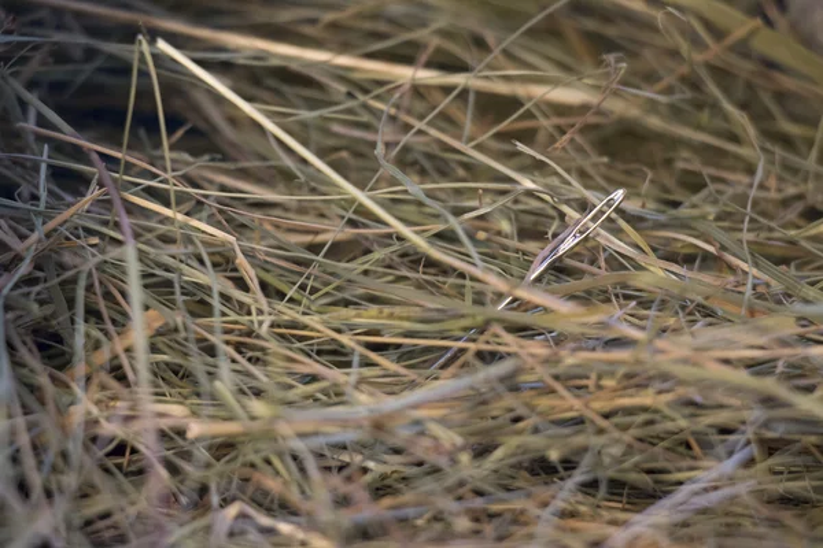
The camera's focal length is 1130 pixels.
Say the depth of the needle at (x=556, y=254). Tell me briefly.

Roughly 0.209 metres.

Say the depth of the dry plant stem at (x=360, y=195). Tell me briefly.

Roughly 0.208 metres.

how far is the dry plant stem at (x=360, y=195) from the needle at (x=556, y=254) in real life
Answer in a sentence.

I'd say 0.038 metres.

